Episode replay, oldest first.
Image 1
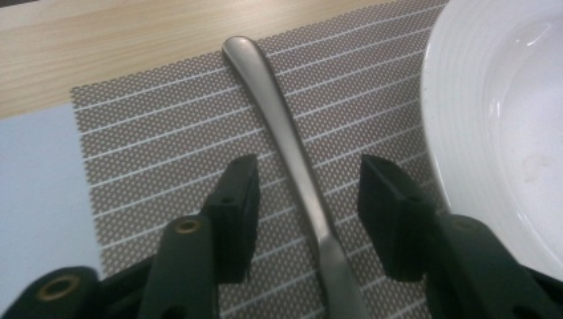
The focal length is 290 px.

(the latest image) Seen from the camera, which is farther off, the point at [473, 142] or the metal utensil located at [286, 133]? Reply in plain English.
For the point at [473, 142] versus the metal utensil located at [286, 133], the deeper object is the metal utensil located at [286, 133].
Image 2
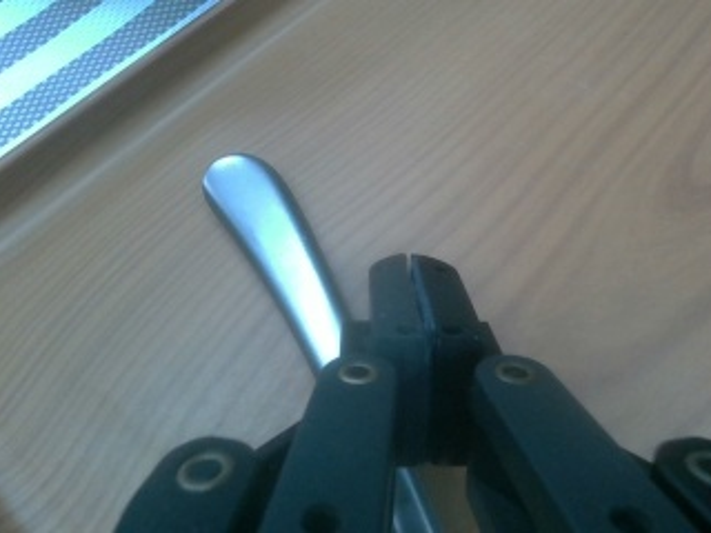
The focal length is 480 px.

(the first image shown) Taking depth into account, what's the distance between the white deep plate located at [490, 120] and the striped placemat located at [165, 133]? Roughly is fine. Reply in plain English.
The distance separating the white deep plate located at [490, 120] and the striped placemat located at [165, 133] is roughly 136 millimetres.
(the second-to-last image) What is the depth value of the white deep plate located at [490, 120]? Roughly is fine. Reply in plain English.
The white deep plate located at [490, 120] has a depth from the camera of 117 millimetres.
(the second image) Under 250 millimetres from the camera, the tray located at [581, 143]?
Yes.
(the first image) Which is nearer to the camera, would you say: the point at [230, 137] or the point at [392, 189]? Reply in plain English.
When the point at [230, 137] and the point at [392, 189] are compared by distance to the camera, the closer is the point at [392, 189].
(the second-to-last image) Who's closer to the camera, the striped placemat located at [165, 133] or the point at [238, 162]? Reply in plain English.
The striped placemat located at [165, 133] and the point at [238, 162] differ in depth, and the closer of them is the point at [238, 162].
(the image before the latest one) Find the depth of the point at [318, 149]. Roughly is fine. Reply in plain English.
In camera coordinates, the point at [318, 149] has a depth of 126 millimetres.
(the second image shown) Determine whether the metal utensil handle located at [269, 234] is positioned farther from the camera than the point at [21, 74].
No.
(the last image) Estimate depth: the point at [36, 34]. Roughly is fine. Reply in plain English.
The distance between the lens and the point at [36, 34] is 145 millimetres.
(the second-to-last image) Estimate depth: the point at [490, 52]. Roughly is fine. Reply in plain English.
From the lens, the point at [490, 52] is about 118 millimetres away.
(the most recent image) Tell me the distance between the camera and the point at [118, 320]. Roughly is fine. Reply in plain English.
Looking through the camera, the point at [118, 320] is about 114 millimetres away.
